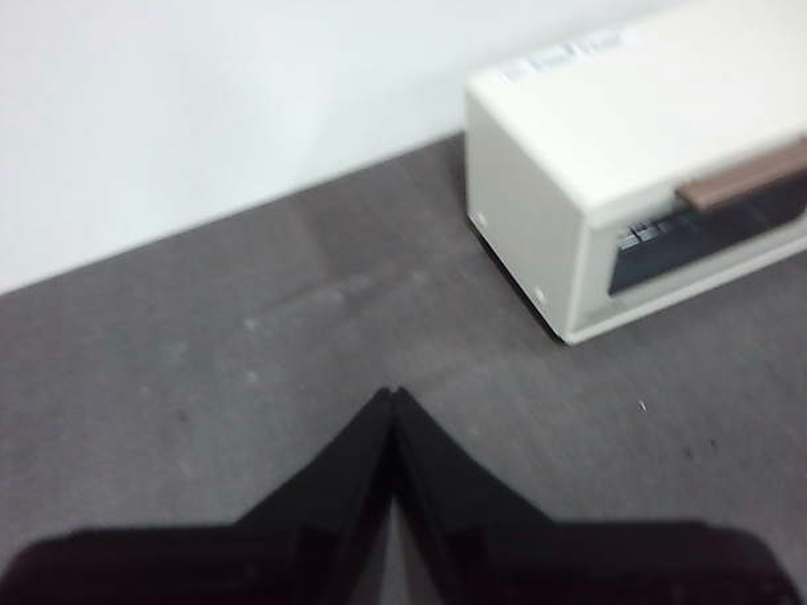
The remaining forward travel before the fingers are even with the tan handle is 35.8 cm.
Horizontally, the tan handle is offset from the gripper to the right.
